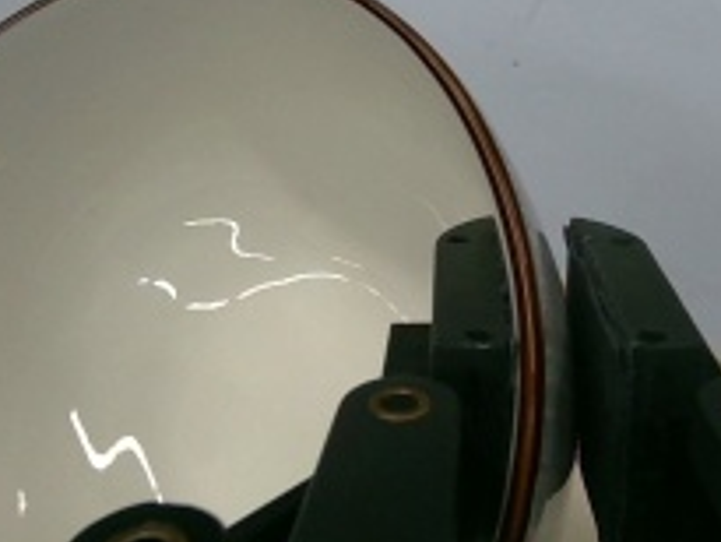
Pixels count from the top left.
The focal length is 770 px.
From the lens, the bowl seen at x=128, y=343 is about 14.2 cm away.
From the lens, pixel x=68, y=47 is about 12.6 cm away.
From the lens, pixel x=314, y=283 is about 13.3 cm away.
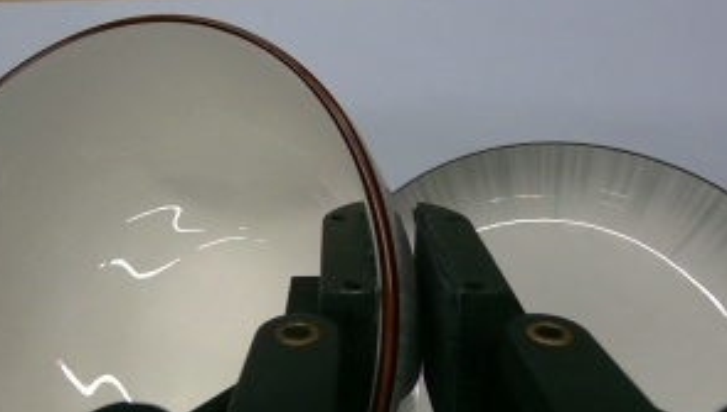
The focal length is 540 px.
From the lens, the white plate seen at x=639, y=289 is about 20.5 cm away.
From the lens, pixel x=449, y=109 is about 28.1 cm away.
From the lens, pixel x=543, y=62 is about 28.4 cm away.
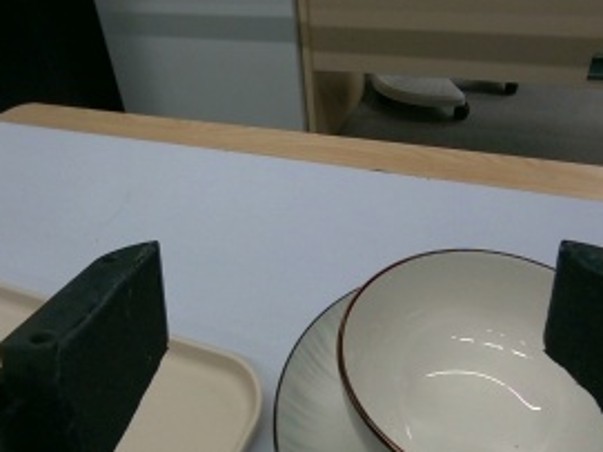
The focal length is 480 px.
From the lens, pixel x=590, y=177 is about 41.2 cm away.
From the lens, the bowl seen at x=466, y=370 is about 23.8 cm away.
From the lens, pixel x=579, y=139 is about 153.2 cm away.
